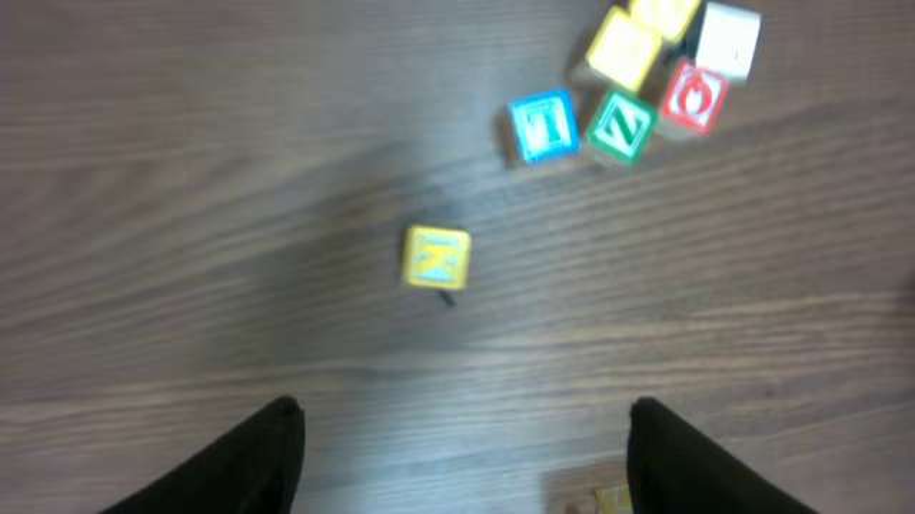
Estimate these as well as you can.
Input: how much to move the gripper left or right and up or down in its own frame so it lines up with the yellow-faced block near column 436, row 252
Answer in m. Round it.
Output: left: 0.01m, then down: 0.03m
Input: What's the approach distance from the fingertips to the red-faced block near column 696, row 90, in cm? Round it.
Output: ~18cm
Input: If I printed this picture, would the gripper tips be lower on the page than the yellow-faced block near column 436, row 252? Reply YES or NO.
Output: YES
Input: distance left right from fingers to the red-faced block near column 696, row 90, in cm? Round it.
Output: right: 12cm
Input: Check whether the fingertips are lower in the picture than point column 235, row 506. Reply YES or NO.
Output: NO
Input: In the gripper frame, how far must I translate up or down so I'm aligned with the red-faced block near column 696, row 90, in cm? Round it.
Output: up: 5cm
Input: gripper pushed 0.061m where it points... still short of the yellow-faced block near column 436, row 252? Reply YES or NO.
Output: YES
